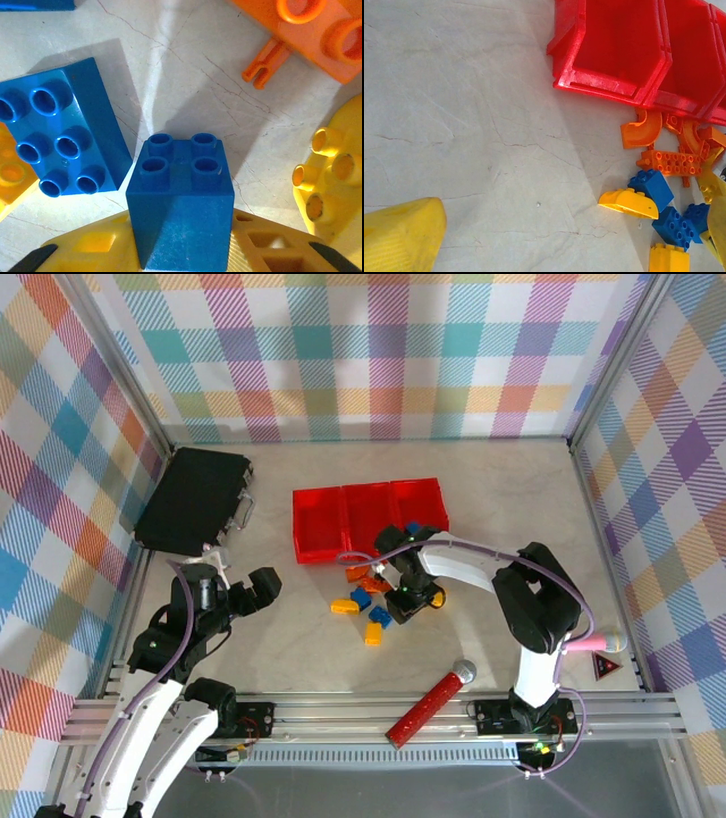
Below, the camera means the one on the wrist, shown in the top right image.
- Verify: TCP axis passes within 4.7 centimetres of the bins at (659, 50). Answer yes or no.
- no
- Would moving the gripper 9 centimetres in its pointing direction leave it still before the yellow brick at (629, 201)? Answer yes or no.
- yes
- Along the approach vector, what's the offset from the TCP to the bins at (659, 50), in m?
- Around 0.239 metres forward.
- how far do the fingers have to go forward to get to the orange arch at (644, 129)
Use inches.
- Approx. 9.3 inches.
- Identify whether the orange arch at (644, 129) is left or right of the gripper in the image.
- Right for the orange arch at (644, 129).
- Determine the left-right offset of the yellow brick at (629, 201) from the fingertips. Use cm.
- My estimate is 5.9 centimetres right.
